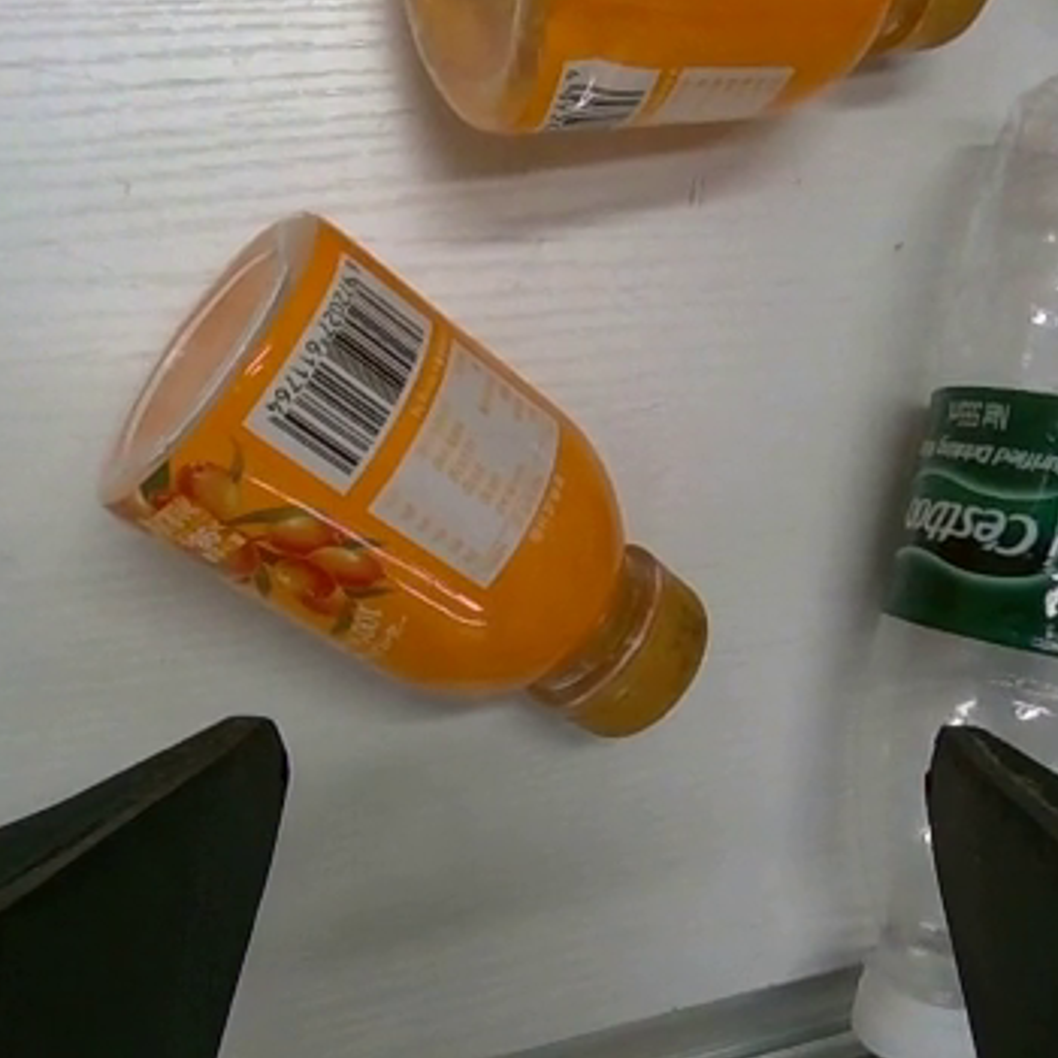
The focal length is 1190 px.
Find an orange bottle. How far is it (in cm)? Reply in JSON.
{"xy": [334, 445], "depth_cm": 18.9}
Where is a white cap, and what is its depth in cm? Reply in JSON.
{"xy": [917, 1035], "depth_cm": 29.0}
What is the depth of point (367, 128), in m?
0.250
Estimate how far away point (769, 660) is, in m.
0.298
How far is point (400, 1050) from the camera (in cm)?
28.7
